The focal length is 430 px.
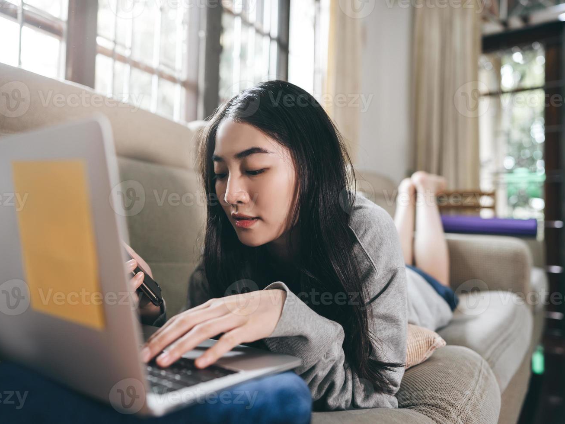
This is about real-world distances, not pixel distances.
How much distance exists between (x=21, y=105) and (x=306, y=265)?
63cm

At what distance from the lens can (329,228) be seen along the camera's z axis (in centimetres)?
68

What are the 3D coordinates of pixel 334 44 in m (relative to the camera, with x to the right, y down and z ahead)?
(0.31, -1.01, 2.62)

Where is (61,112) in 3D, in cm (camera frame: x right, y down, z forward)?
(-47, -21, 90)

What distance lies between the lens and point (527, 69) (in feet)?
9.84

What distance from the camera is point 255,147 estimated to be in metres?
0.65

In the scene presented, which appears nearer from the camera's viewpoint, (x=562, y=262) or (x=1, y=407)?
(x=1, y=407)

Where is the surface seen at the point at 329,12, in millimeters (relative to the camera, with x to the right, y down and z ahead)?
(291, -1232, 2674)

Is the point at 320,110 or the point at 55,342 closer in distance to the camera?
the point at 55,342

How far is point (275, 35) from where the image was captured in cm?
253

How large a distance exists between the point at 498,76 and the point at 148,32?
2.52 metres

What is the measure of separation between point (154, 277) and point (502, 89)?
296 centimetres

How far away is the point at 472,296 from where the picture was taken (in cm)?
161

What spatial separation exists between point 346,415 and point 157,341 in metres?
0.27

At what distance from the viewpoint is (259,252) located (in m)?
0.81

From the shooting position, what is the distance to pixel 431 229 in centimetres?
171

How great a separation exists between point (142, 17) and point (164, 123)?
0.72 m

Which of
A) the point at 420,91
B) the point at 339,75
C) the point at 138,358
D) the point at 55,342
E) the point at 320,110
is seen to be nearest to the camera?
the point at 138,358

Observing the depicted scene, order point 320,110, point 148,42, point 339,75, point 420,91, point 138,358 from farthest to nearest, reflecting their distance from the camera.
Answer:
point 420,91
point 339,75
point 148,42
point 320,110
point 138,358

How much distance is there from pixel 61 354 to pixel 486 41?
11.6ft

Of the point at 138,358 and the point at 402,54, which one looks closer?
the point at 138,358

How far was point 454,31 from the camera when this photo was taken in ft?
10.3

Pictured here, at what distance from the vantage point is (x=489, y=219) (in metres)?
1.92
